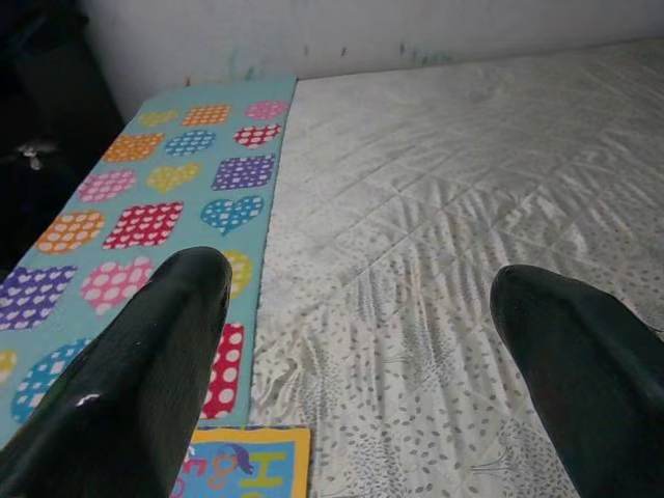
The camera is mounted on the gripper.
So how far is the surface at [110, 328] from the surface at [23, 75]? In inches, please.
50
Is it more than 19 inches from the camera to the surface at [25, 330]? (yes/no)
Yes.
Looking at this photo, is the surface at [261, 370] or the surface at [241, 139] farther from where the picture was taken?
surface at [241, 139]
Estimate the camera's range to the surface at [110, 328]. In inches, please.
3
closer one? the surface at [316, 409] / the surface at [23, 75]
surface at [316, 409]
